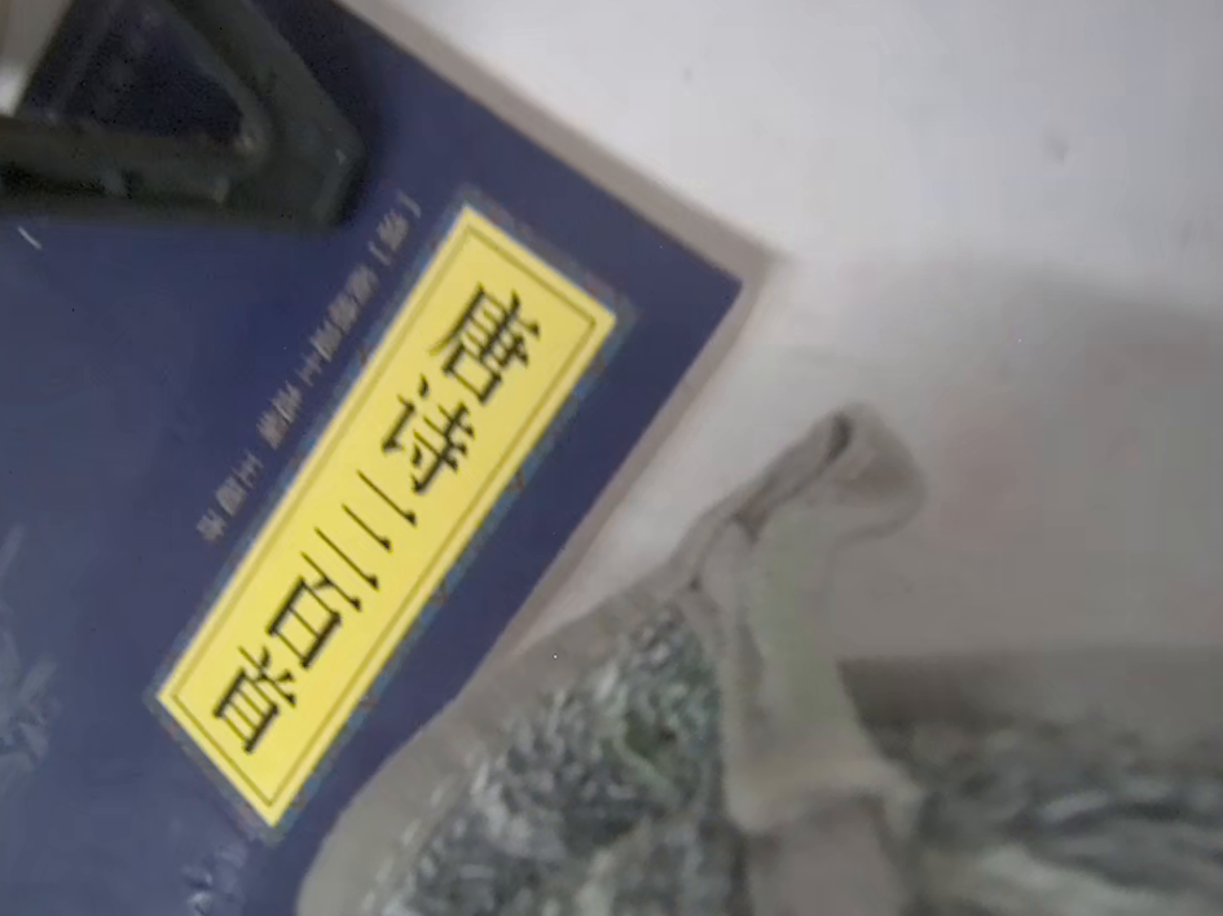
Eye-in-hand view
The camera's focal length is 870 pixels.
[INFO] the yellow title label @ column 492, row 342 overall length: 9.6 cm
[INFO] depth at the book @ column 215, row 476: 15.2 cm
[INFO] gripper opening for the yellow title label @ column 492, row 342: 3.1 cm
